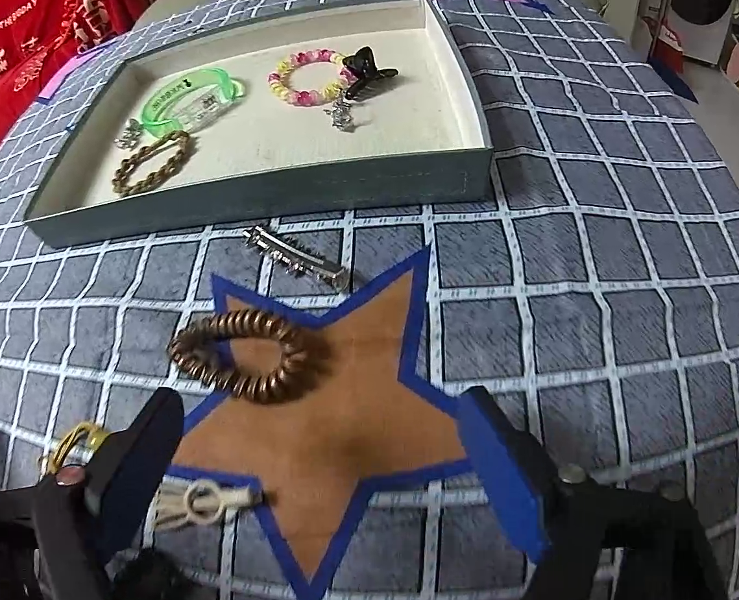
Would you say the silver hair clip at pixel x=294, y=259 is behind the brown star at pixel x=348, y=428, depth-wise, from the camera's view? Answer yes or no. Yes
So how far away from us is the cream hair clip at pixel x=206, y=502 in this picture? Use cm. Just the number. 13.6
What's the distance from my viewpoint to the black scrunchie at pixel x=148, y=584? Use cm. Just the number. 11.6
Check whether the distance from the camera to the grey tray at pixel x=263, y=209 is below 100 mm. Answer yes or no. No
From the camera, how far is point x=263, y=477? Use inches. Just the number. 5.7
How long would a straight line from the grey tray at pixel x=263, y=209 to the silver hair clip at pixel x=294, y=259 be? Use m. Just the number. 0.035
